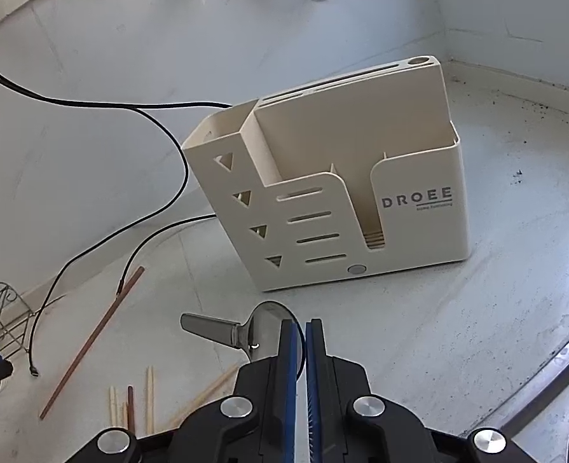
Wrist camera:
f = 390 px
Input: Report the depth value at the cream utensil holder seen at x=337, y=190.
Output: 29.9 centimetres.
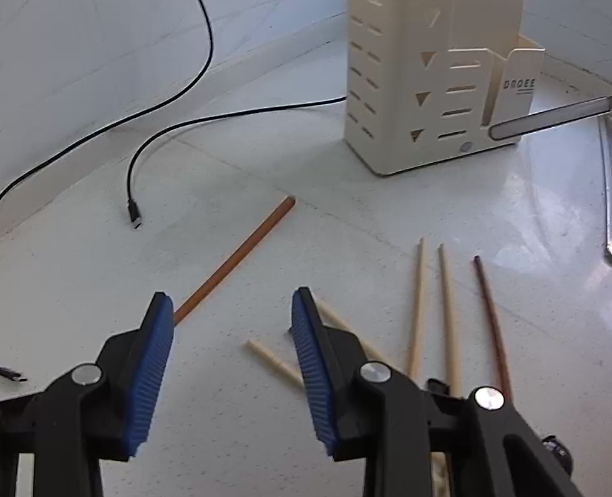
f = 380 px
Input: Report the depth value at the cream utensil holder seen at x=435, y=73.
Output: 27.5 centimetres.
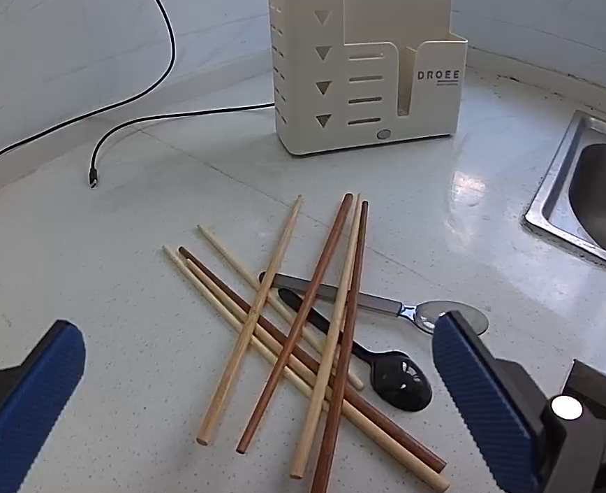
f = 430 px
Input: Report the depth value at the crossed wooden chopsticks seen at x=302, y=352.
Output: 26.0 centimetres.
